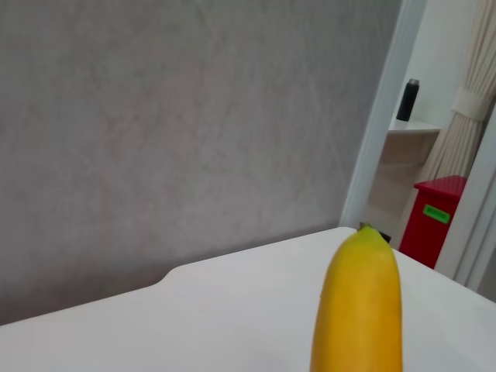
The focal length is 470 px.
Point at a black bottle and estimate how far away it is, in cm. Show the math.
Pixel: (408, 100)
Endpoints: (402, 120), (414, 79)
Size in pixels = √((414 - 402)² + (120 - 79)²) = 43 px
Physical size ≈ 15.6 cm
Depth = focal length × physical size / size in pixels = 470 × 15.6 / 43 = 170.5 cm
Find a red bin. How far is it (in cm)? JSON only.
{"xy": [435, 217], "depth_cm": 161.5}
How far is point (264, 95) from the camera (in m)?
0.576
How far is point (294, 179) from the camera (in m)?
0.682
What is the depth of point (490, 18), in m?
1.576
